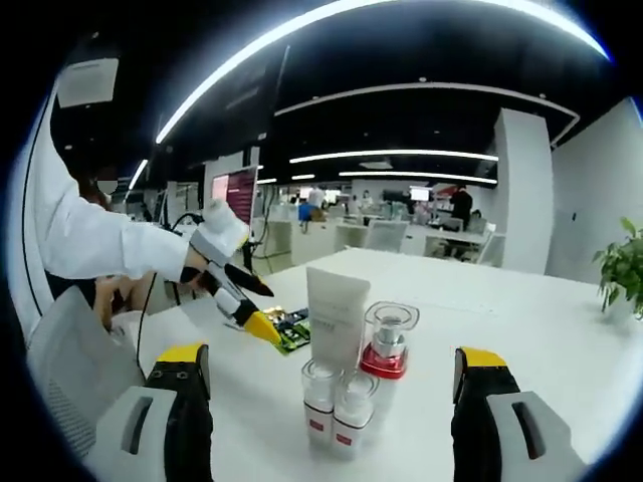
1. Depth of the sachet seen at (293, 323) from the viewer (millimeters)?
It's 420 mm away.
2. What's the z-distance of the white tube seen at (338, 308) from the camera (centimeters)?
It's about 16.5 cm away.
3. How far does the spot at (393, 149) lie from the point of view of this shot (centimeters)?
The camera is 427.0 cm from the spot at (393, 149).
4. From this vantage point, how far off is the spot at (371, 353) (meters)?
Approximately 0.149 m.
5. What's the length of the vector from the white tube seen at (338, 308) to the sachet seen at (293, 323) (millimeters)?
It comes to 290 mm.
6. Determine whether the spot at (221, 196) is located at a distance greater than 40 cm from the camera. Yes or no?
yes
